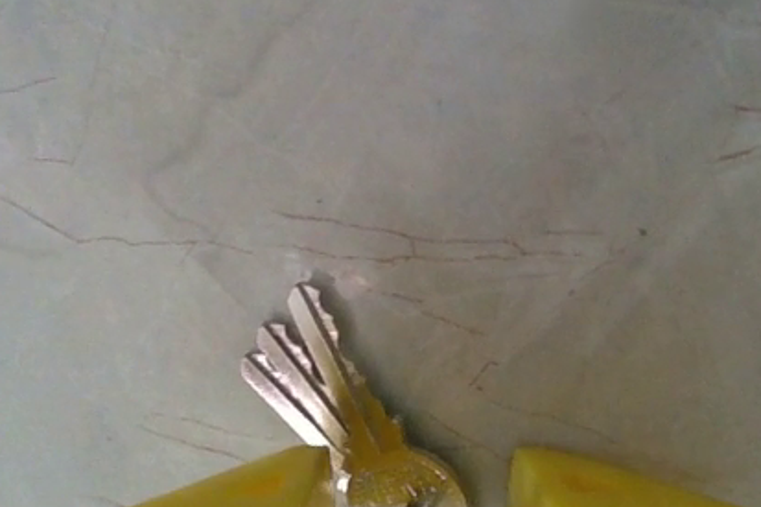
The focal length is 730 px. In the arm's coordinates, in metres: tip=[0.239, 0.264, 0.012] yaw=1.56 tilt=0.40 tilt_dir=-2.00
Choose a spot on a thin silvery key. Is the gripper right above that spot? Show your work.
Thin silvery key: pixel (395, 483)
Where the gripper would land: (426, 473)
Gap right in the picture ≈ -0.005 m
Gap up in the picture ≈ -0.002 m
Picture right, in the arm's axes = (cos(yaw), sin(yaw)) = (cos(1.56), sin(1.56)) = (0.011, 1.000)
Picture up, in the arm's axes = (-sin(yaw), cos(yaw)) = (-1.000, 0.011)
Move = gap right * picture right + gap up * picture up = -0.005 * (0.011, 1.000) + (-0.002) * (-1.000, 0.011) = (0.002, -0.005) m
Target = tip + move = (0.239, 0.264) + (0.002, -0.005) = (0.241, 0.259) m
Distance to move = sqrt(0.002^2 + (-0.005)^2) = 0.005 m
Lined up (within 0.02 m)? 0.005 < 0.02, so yes
